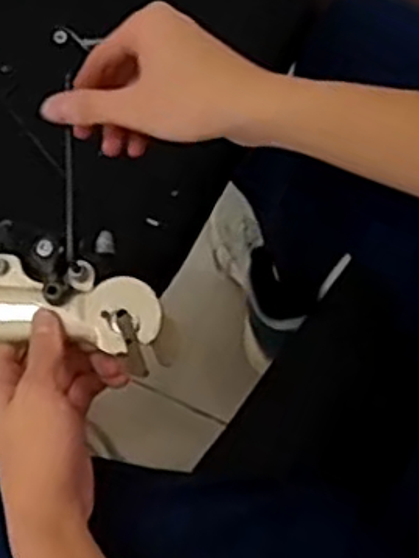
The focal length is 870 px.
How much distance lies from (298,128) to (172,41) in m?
0.09

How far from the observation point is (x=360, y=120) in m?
0.47

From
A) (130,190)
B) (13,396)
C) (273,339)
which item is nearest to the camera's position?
(13,396)

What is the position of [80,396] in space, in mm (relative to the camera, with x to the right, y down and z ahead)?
(-81, 74, 548)

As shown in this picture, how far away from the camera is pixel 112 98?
497 mm

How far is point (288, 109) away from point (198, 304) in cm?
93.2

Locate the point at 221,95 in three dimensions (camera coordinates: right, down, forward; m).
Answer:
(0.007, -0.102, 0.485)

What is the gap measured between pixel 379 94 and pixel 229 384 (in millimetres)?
968

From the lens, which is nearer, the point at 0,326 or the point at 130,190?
the point at 0,326

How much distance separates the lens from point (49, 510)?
0.46 meters

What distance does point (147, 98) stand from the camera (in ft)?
1.61

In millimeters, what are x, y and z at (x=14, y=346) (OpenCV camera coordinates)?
(-122, 42, 540)

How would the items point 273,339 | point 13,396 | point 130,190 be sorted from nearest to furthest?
point 13,396 → point 130,190 → point 273,339

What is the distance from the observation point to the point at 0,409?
504 millimetres

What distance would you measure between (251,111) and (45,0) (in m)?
0.35

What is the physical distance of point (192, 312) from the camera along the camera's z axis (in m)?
1.40

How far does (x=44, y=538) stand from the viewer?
45.5 centimetres

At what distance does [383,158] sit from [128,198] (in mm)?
233

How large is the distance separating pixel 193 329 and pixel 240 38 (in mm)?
712

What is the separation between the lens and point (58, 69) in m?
0.71

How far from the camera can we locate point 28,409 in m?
0.48

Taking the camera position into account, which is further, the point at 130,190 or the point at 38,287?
the point at 130,190
